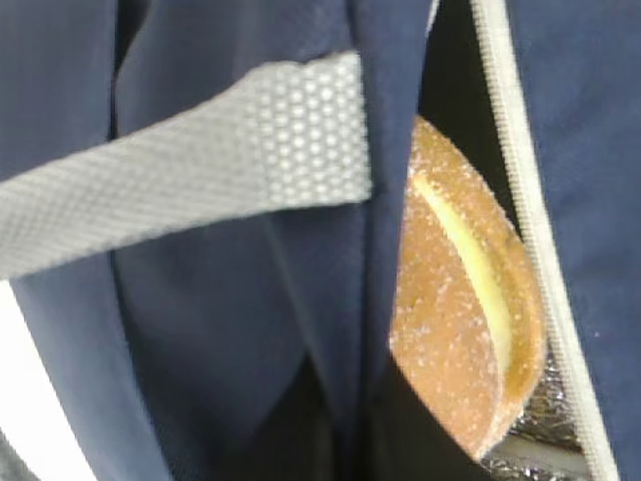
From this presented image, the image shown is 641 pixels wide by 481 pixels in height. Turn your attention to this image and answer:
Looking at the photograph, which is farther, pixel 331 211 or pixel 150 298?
pixel 150 298

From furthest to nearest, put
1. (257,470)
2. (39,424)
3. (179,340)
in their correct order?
(39,424) → (179,340) → (257,470)

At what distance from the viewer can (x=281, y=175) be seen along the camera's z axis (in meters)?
0.093

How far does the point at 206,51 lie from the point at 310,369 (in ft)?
0.188

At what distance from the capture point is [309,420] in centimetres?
8.9

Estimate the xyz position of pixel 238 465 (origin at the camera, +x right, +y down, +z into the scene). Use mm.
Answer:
(-10, 26, 77)

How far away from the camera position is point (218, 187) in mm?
96

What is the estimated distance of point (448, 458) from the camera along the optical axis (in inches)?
3.14

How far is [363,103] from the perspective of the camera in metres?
0.092

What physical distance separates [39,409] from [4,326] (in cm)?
4.0

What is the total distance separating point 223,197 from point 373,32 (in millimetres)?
31

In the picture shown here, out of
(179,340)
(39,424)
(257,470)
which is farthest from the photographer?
(39,424)

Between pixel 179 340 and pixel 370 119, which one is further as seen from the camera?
pixel 179 340

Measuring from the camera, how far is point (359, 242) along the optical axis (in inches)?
3.73

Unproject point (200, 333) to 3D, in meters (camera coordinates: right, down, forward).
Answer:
(-0.024, 0.019, 0.135)

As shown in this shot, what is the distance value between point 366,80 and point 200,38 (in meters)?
0.039

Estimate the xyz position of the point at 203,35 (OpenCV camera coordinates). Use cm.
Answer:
(-2.0, -3.6, 11.5)

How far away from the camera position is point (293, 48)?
0.092 meters

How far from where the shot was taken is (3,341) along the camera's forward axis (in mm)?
281

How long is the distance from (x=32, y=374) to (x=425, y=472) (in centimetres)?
25.2

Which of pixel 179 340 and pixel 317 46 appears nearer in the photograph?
pixel 317 46

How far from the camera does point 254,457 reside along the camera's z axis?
3.12 inches

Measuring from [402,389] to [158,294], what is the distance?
0.064 m
